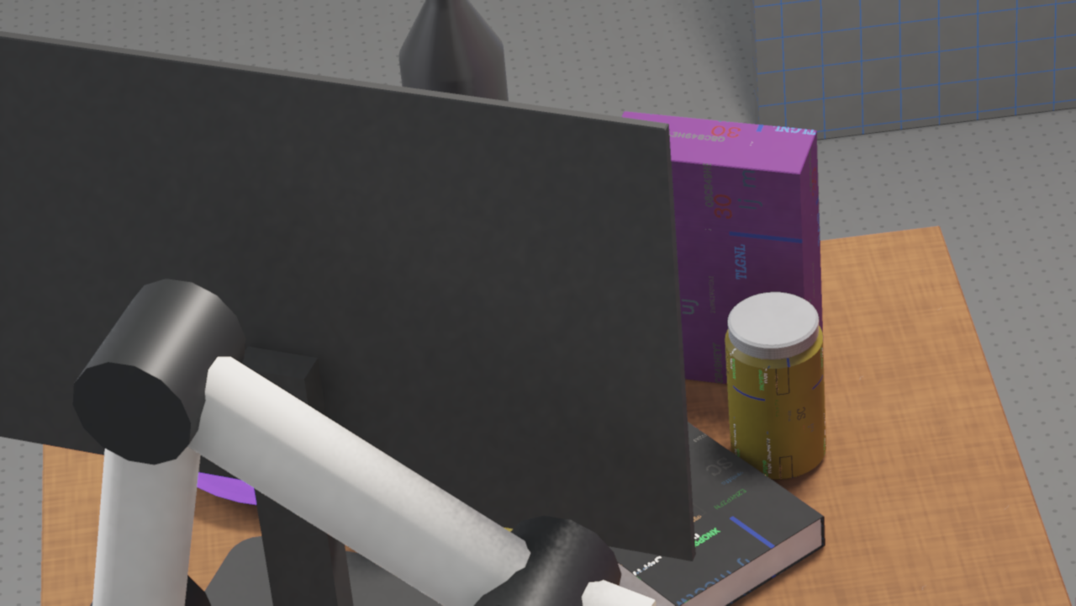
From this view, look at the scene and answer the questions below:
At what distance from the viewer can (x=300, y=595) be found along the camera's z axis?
2.567 meters

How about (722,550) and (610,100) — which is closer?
(722,550)

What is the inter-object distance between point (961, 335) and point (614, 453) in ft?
1.830

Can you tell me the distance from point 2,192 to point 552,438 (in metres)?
0.436

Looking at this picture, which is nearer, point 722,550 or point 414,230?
point 414,230

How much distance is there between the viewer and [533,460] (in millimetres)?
2437

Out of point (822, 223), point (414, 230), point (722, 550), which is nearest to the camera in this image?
point (414, 230)

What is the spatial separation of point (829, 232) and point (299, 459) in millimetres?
1939

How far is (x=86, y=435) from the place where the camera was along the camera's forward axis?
101.66 inches

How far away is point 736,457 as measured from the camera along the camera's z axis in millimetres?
2711

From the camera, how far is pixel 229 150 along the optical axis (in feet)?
7.738

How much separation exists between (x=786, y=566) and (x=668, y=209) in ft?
1.591

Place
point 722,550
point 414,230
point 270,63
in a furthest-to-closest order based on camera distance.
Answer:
point 270,63, point 722,550, point 414,230

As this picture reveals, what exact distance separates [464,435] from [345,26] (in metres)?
2.148

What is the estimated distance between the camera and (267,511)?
2.524 metres

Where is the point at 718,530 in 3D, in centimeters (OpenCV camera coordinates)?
(14.0, 17.6, 264.2)

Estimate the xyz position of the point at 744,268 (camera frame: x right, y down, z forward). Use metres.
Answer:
(0.167, -0.028, 2.756)

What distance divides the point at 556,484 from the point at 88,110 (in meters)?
0.425

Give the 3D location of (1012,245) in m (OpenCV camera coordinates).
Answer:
(0.562, -0.068, 4.037)

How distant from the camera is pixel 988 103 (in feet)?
13.878

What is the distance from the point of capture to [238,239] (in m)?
2.406

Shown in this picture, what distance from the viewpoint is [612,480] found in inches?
95.33

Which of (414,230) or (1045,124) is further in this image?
(1045,124)
